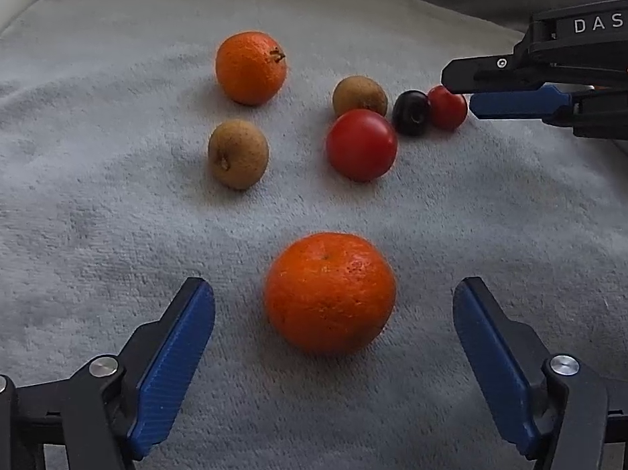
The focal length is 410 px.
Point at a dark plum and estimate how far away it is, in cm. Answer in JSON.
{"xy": [411, 112], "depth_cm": 21.0}
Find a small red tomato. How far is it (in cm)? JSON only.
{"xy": [448, 107], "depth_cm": 21.7}
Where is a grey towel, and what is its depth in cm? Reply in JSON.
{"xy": [41, 213], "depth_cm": 13.1}
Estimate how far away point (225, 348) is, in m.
0.119
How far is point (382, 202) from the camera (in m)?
0.180
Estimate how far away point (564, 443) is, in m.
0.050
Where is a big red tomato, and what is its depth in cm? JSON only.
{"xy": [361, 144], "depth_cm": 17.5}
